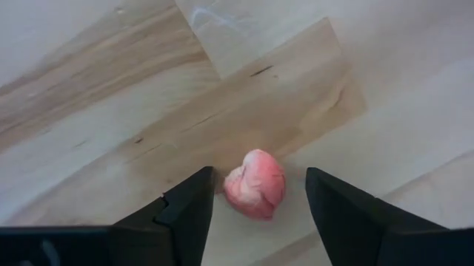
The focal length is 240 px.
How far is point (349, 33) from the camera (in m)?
0.096
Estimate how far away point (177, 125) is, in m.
0.103
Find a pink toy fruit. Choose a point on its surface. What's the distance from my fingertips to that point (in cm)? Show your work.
Where the fingertips would meet: pixel (261, 177), depth ≈ 11.0 cm
Pink toy fruit: pixel (255, 187), depth ≈ 9.7 cm
Ahead = object depth - fingertip depth = 9.7 - 11.0 = -1.3 cm
Right of the fingertips ≈ -0.3 cm
Down from the fingertips ≈ 0.2 cm
Straight-line distance = √(ahead² + right² + down²) = √((-1.3)² + (-0.3)² + 0.2²) = 1.3 cm
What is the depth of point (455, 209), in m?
0.122
